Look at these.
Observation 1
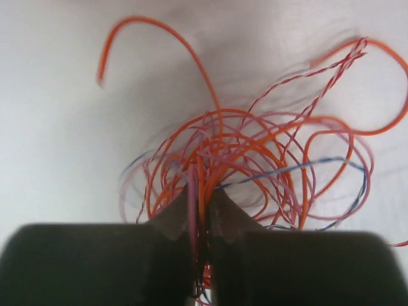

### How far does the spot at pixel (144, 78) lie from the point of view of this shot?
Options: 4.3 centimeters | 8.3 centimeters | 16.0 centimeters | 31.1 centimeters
16.0 centimeters

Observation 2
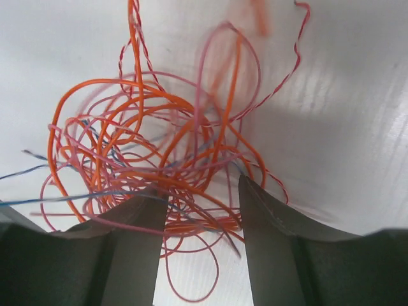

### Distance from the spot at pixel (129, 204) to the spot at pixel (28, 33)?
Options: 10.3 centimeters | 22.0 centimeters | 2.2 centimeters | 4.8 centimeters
22.0 centimeters

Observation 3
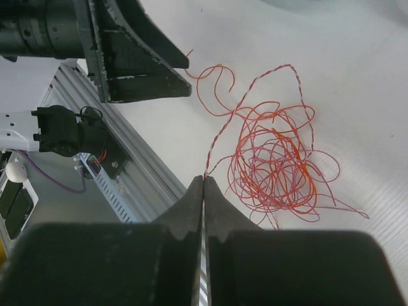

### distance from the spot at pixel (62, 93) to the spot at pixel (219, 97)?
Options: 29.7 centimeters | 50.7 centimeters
50.7 centimeters

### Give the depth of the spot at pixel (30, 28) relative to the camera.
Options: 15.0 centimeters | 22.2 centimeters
22.2 centimeters

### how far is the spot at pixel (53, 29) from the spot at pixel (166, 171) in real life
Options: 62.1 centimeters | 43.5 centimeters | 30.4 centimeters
30.4 centimeters

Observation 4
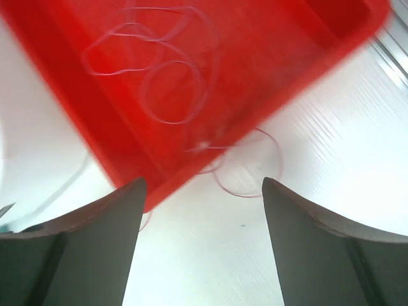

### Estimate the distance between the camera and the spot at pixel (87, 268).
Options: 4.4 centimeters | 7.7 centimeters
7.7 centimeters

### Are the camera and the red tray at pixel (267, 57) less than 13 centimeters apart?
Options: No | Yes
No

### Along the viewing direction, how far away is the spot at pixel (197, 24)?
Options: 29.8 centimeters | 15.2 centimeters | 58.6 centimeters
29.8 centimeters

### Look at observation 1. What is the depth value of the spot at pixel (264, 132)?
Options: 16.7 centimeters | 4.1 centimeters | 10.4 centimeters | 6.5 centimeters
16.7 centimeters

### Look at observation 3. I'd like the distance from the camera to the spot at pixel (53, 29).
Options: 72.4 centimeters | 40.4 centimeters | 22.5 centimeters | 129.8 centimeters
22.5 centimeters

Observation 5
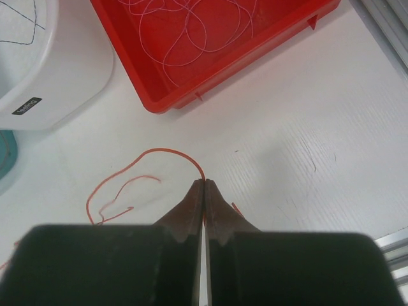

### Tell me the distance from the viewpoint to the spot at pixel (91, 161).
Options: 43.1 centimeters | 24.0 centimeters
43.1 centimeters

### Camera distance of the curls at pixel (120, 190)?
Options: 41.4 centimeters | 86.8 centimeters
41.4 centimeters

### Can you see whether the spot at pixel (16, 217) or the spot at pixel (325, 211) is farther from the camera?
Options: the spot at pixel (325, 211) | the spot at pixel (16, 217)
the spot at pixel (16, 217)

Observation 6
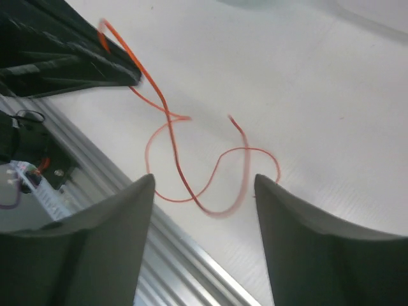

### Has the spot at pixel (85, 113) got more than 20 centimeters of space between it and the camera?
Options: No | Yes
Yes

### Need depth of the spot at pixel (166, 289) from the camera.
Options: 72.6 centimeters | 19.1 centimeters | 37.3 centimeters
37.3 centimeters

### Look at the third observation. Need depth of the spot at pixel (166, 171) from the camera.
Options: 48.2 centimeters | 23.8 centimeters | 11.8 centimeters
48.2 centimeters

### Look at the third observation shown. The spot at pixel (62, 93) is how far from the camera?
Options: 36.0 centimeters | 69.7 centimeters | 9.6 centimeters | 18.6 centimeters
69.7 centimeters

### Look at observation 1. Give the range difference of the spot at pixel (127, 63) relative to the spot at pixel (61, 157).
-2.9 centimeters.

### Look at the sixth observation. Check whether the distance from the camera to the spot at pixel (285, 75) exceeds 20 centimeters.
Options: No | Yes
Yes

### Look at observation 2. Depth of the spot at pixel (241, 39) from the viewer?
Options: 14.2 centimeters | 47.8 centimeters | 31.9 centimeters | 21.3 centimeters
14.2 centimeters

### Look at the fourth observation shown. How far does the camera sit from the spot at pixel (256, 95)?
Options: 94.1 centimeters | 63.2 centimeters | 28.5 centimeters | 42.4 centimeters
28.5 centimeters

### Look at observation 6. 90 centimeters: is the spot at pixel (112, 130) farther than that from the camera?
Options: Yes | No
No

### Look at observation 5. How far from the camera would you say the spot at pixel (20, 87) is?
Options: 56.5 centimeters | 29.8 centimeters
29.8 centimeters

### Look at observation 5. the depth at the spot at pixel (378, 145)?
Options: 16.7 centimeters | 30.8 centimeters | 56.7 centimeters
30.8 centimeters

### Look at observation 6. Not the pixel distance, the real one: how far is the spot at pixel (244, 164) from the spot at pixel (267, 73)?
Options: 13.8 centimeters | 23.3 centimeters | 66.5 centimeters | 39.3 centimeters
13.8 centimeters

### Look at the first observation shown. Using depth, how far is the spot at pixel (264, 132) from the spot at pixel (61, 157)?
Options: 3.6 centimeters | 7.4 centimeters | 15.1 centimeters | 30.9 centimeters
15.1 centimeters

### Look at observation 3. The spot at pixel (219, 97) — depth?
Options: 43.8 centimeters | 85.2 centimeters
43.8 centimeters

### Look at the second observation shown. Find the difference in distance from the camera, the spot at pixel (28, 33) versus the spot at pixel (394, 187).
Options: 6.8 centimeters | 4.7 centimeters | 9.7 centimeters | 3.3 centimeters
9.7 centimeters

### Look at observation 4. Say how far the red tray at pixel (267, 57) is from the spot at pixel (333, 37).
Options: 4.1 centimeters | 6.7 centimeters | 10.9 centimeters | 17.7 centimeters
6.7 centimeters

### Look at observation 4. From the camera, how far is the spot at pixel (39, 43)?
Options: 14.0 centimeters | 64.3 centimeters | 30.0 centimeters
30.0 centimeters

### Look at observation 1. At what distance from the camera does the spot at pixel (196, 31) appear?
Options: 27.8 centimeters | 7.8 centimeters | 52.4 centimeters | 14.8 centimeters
14.8 centimeters

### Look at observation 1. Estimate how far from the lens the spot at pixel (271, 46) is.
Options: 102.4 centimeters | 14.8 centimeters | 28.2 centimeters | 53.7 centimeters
14.8 centimeters

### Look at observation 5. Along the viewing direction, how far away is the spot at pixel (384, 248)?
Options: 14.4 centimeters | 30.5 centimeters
30.5 centimeters

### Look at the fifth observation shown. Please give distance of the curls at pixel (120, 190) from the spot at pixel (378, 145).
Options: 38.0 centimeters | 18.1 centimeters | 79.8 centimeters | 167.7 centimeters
38.0 centimeters

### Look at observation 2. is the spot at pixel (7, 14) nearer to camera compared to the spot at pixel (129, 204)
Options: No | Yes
No

